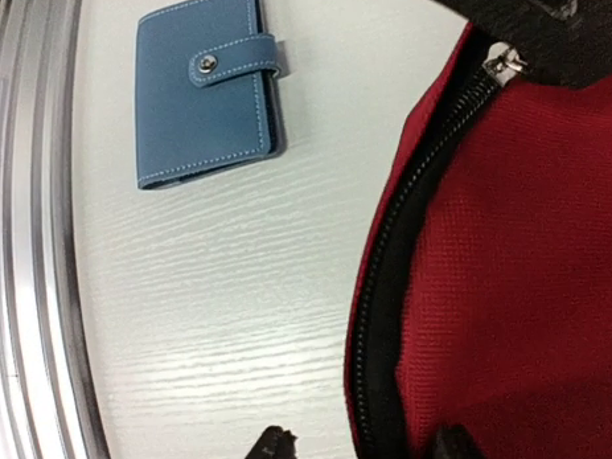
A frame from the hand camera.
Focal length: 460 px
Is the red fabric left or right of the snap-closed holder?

Right

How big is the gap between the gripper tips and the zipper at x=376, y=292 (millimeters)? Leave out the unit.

34

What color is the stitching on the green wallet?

White (the wallet is blue)

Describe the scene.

A blue snap-closed wallet or card holder with pale stitching lies on a white wood-grain surface. To its right is a red fabric item with a black zipper along its edge. Ridged silver metal runs down the left side, and dark gripper tips show at the bottom.

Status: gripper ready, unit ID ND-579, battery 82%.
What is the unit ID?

The unit ID is ND-579.

